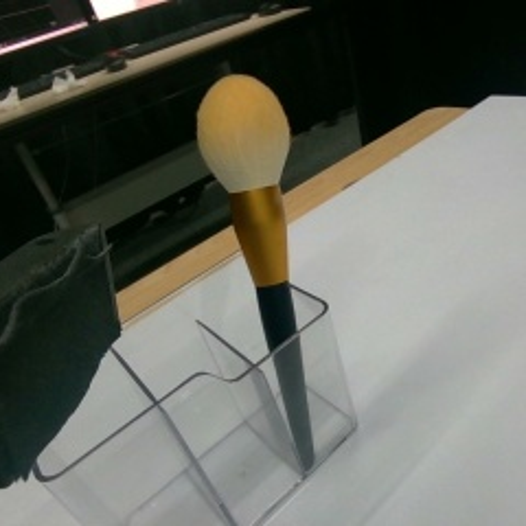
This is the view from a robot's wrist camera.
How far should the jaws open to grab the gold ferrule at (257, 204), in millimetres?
Roughly 21 millimetres
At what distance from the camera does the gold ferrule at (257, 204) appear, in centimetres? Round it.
Roughly 21 centimetres
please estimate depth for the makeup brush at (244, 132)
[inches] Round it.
Roughly 8 inches
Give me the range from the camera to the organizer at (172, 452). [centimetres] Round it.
Roughly 18 centimetres
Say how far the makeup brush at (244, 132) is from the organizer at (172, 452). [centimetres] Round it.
Roughly 13 centimetres
